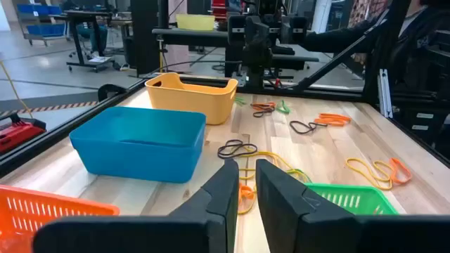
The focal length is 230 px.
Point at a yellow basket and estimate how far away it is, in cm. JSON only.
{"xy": [177, 95], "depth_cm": 49.5}
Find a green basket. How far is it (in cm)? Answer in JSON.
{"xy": [361, 199], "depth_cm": 26.3}
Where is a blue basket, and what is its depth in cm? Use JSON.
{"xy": [130, 153], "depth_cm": 31.7}
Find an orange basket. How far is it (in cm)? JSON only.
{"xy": [30, 207], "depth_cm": 23.6}
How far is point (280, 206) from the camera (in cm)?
7.1
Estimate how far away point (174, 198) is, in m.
0.315
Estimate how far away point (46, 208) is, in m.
0.233
